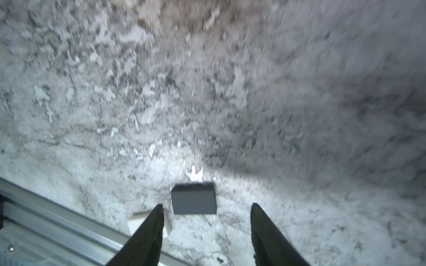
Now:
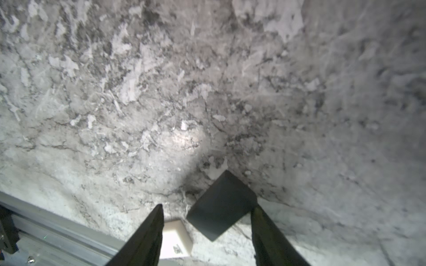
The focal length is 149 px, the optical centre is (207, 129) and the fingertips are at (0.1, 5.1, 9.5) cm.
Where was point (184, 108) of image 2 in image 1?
[181, 134]
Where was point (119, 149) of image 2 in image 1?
[130, 154]
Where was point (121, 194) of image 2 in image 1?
[123, 187]
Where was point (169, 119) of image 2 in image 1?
[170, 138]
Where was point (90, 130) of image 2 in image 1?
[111, 137]
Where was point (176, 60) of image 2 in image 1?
[181, 106]
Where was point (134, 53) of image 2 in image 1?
[155, 96]
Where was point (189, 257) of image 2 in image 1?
[166, 242]
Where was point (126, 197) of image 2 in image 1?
[126, 190]
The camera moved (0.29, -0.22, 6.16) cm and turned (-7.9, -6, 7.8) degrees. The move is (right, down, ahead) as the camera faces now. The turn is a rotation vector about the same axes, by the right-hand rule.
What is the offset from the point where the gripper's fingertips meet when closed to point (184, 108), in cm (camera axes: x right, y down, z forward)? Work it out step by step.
Match in image 1: (181, 134)
Lens distortion: small
With the camera's turn undone = (181, 134) rotated by (7.9, 6, -7.8) degrees = (196, 116)
Parallax in x = 196 − 184 = 12 px
Pixels from centre = 196 − 207 = -11 px
Depth = (focal length × move right − pixels from centre × move ahead) / parallax = (149 × 0.29 − (-11) × 6.16) / 12 = (43.21 − (-67.76)) / 12 = 110.97 / 12 = 9.2 cm
Right of the camera = (x − centre x) × depth / focal length = (184 − 207) × 9.2 / 149 = -1.4 cm
Down from the camera = (y − centre y) × depth / focal length = (108 − 129) × 9.2 / 149 = -1.3 cm
From the fingertips = (right, down, depth) − fingertips = (-1.4, -1.3, 9.2) − (0.1, 5.1, 9.5) = (-1.5, -6.4, -0.3) cm
Would closing now pinch that exact spot? no
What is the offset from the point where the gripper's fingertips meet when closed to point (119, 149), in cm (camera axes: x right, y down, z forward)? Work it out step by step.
Match in image 1: (130, 154)
Lens distortion: small
With the camera's turn undone = (130, 154) rotated by (7.9, 6, -7.8) degrees = (152, 141)
Parallax in x = 152 − 119 = 33 px
Pixels from centre = 152 − 207 = -55 px
Depth = (focal length × move right − pixels from centre × move ahead) / parallax = (149 × 0.29 − (-55) × 6.16) / 33 = (43.21 − (-338.8)) / 33 = 382.01 / 33 = 11.6 cm
Right of the camera = (x − centre x) × depth / focal length = (119 − 207) × 11.6 / 149 = -6.9 cm
Down from the camera = (y − centre y) × depth / focal length = (149 − 129) × 11.6 / 149 = 1.6 cm
From the fingertips = (right, down, depth) − fingertips = (-6.9, 1.6, 11.6) − (0.1, 5.1, 9.5) = (-7.0, -3.5, 2.1) cm
Would closing now pinch that exact spot? no
